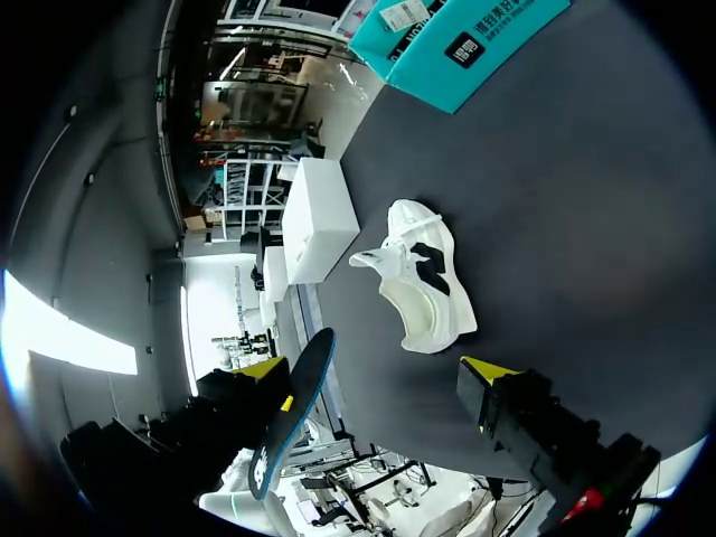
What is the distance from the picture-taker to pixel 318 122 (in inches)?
125.68

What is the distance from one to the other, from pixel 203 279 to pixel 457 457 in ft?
17.10

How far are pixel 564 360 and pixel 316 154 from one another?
3.50 metres

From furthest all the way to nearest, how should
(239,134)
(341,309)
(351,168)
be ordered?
1. (239,134)
2. (341,309)
3. (351,168)

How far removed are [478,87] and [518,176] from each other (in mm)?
189

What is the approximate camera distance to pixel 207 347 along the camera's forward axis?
3.57 m

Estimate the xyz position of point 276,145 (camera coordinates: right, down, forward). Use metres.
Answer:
(-1.453, -1.921, 2.893)

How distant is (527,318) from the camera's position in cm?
28.0

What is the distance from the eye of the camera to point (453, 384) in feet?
1.31

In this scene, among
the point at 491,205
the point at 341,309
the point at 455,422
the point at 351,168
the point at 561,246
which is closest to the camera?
the point at 561,246

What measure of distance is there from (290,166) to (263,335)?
2823 mm

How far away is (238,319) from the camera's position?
3.52 metres

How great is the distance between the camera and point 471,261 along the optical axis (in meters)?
0.36

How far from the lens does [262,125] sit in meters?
2.79

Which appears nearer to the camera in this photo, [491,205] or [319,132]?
[491,205]

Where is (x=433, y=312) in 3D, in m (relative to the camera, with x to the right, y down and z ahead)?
(0.085, 0.054, 0.329)

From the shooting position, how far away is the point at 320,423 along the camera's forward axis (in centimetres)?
131.0

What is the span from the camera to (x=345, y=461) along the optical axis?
5.704 ft

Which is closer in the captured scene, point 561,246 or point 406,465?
point 561,246

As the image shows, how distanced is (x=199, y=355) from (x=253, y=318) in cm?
147.2

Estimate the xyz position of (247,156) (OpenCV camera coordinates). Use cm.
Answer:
(-182.5, -171.5, 270.6)

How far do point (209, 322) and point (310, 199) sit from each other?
14.901 ft

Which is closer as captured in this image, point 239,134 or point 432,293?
point 432,293
